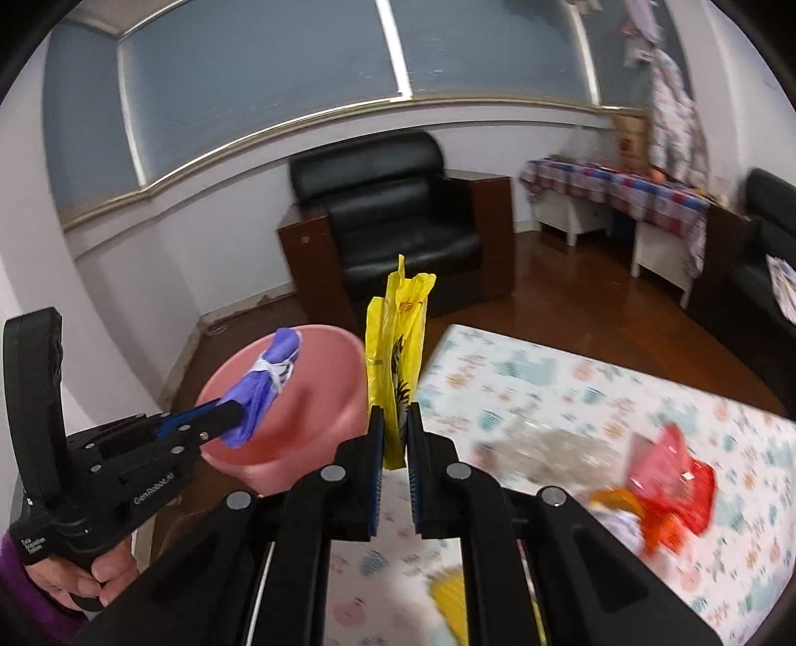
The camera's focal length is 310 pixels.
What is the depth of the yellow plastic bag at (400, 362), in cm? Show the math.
Real size: about 2.3 cm
Endpoints: (366, 357), (420, 366)
Apparent size = sqrt((420 - 366)^2 + (366 - 357)^2) = 55 px
Distance from the camera = focal length * real size / apparent size = 310 * 2.3 / 55 = 13.0 cm
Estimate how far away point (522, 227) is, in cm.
195.5
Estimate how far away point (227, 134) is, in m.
1.186
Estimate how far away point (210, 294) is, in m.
1.649
